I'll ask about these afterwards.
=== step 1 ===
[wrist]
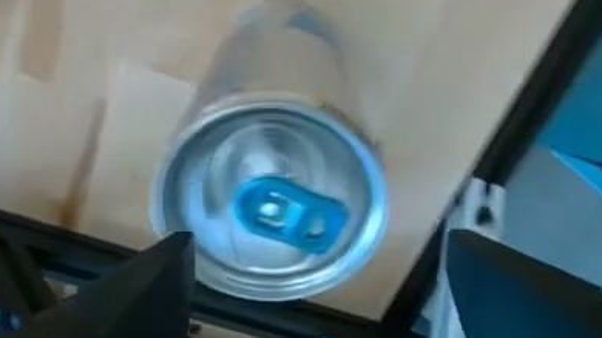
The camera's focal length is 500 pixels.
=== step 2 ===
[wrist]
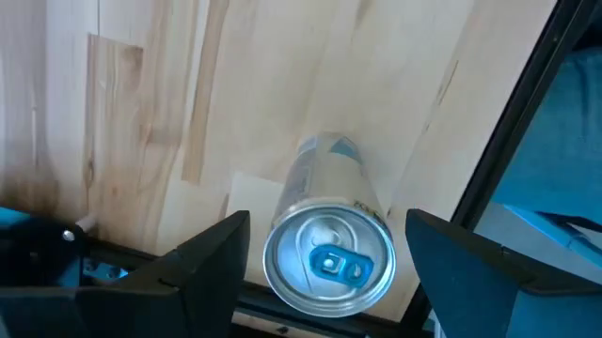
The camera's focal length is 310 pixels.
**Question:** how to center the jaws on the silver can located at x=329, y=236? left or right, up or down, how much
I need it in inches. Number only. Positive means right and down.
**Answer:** (+0.0, +0.2)

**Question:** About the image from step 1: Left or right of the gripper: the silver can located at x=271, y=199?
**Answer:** left

